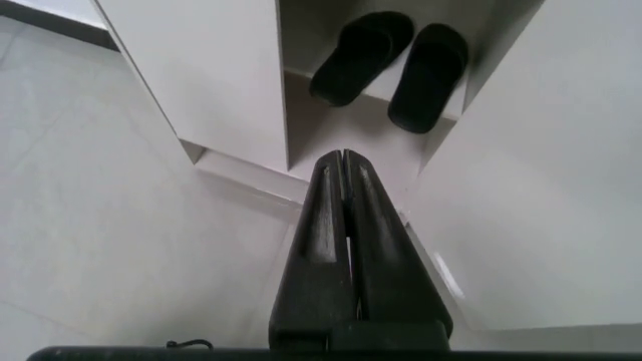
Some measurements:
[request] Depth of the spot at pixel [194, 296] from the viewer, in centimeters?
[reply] 79.9 cm or so.
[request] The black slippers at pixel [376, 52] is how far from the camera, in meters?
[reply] About 0.570 m from the camera.
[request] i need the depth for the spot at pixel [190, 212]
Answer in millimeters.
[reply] 866 mm or so.
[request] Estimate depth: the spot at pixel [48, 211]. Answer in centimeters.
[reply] It's 87.0 cm away.
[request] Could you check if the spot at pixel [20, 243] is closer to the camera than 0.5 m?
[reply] No
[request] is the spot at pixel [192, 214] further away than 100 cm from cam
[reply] No
